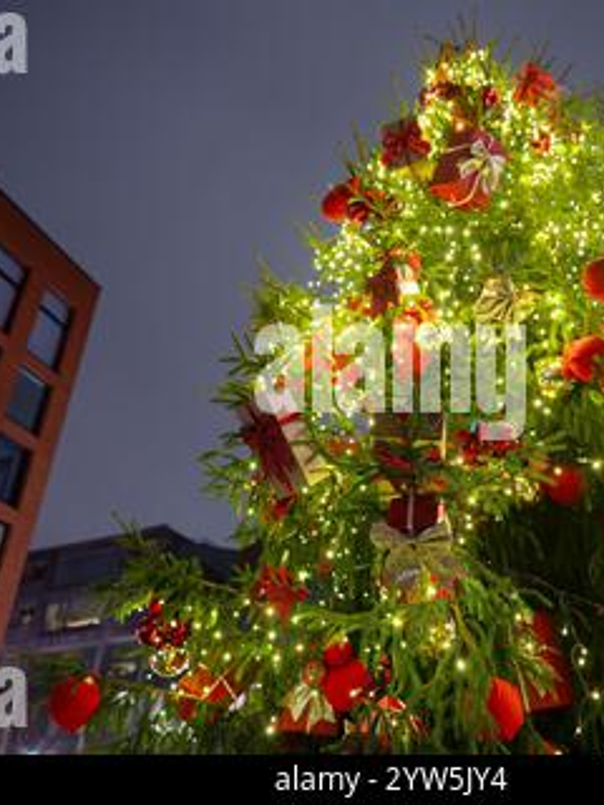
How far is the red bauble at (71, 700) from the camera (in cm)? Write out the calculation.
Edge pixels: (73, 676), (73, 732)
True size ≈ 28.5 cm
Apparent size = 732 - 676 = 56 px
Focal length ≈ 710 px
Distance from the camera = focal length · true size / apparent size = 710 · 28.5 / 56 = 361.3 cm
